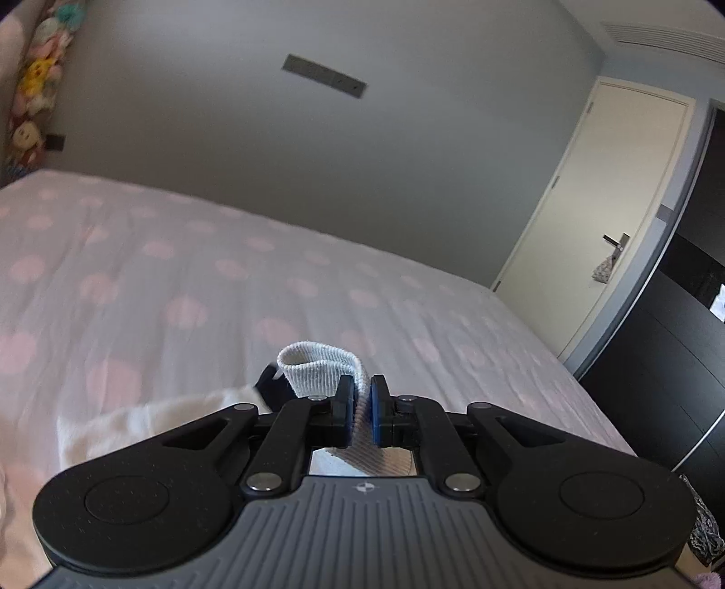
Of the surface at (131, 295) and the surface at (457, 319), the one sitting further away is the surface at (457, 319).
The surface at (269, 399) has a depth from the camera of 353 mm.
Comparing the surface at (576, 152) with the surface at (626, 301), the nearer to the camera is the surface at (626, 301).
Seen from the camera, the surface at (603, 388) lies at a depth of 1516 mm.
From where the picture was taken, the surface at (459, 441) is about 77 mm away.
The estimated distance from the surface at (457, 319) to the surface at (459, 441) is 804 mm.
